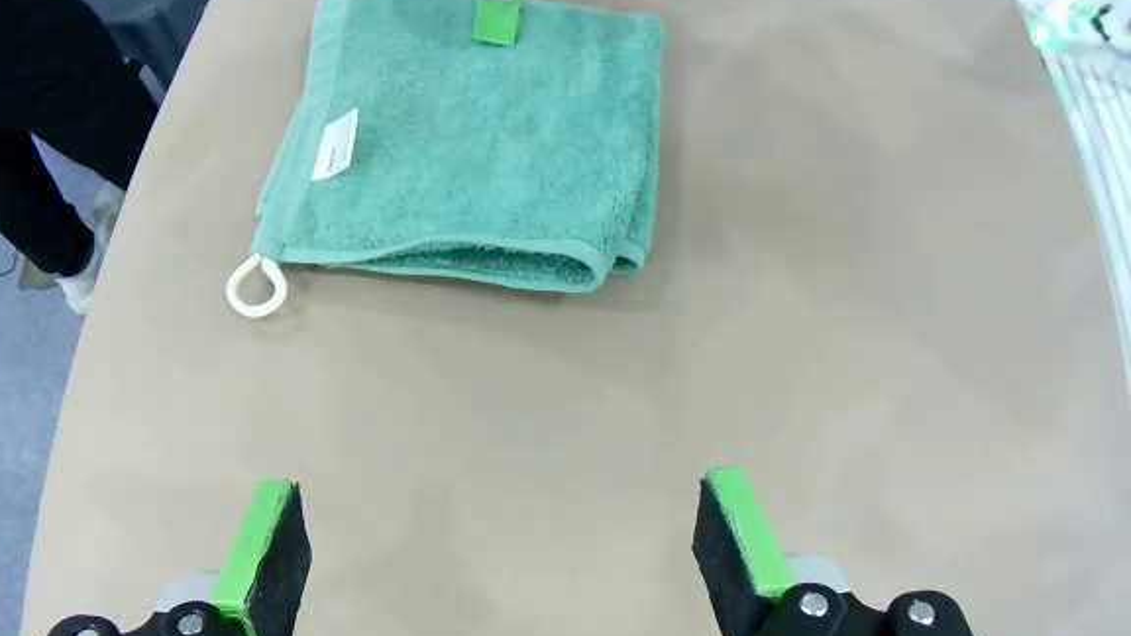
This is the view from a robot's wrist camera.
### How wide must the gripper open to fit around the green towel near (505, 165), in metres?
Something like 0.198 metres.

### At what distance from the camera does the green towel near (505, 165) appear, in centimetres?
The camera is 36.1 centimetres from the green towel near (505, 165).

